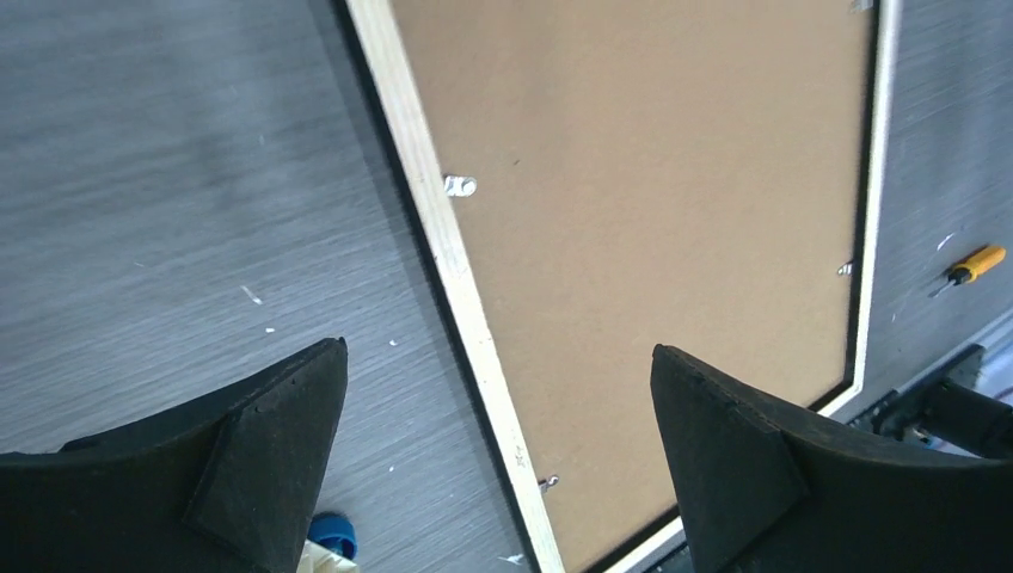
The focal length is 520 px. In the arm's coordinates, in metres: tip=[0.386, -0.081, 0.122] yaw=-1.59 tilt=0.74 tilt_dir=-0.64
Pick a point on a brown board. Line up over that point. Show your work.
Brown board: at (649, 122)
Where the gripper would land: (393, 269)
Gap right in the picture ≈ 0.137 m
Gap up in the picture ≈ 0.067 m
Picture right, in the arm's axes = (cos(yaw), sin(yaw)) = (cos(-1.59), sin(-1.59)) = (-0.019, -1.000)
Picture up, in the arm's axes = (-sin(yaw), cos(yaw)) = (1.000, -0.019)
Move = gap right × picture right + gap up × picture up = 0.137 × (-0.019, -1.000) + 0.067 × (1.000, -0.019) = (0.064, -0.138) m
Goal = tip + move = (0.386, -0.081) + (0.064, -0.138) = (0.450, -0.219) m
Length of the move = √(0.064² + (-0.138)²) = 0.152 m
Lined up before moving (within 0.02 m)? 0.152 ≥ 0.02, so no
